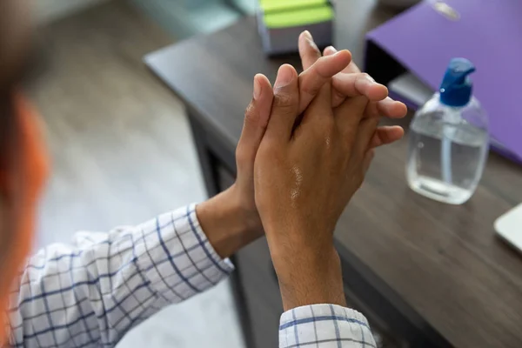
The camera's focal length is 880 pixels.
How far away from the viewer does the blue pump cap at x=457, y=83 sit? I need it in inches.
Roughly 31.5 inches from the viewpoint.

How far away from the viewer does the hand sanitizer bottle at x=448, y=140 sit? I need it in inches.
Roughly 34.5 inches from the viewpoint.

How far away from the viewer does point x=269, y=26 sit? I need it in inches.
Roughly 38.5 inches from the viewpoint.

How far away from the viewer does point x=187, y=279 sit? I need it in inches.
Roughly 35.8 inches from the viewpoint.

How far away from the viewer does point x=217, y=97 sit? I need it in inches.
Roughly 38.6 inches from the viewpoint.

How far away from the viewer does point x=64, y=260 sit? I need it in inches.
Roughly 35.3 inches from the viewpoint.

